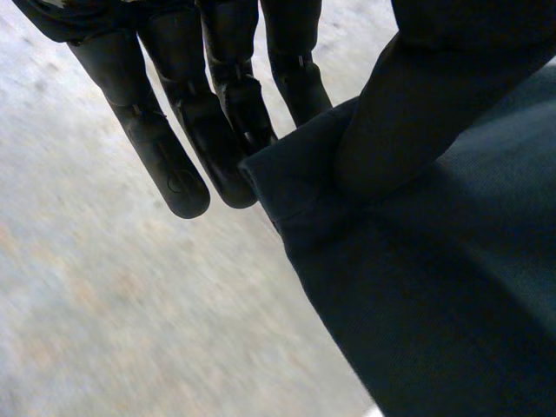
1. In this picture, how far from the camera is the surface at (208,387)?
Around 52.2cm.
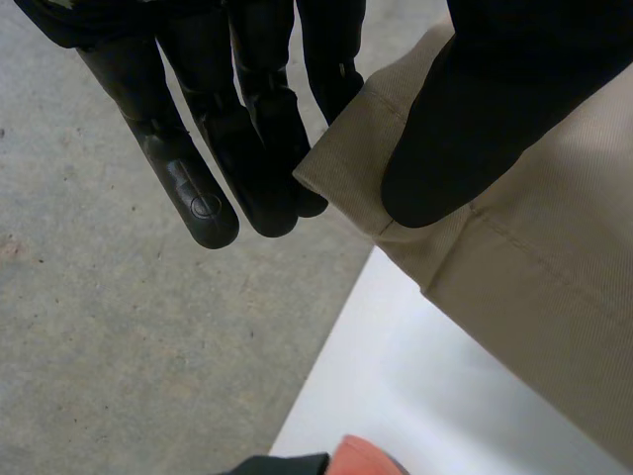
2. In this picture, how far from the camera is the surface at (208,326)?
Around 52.0cm.
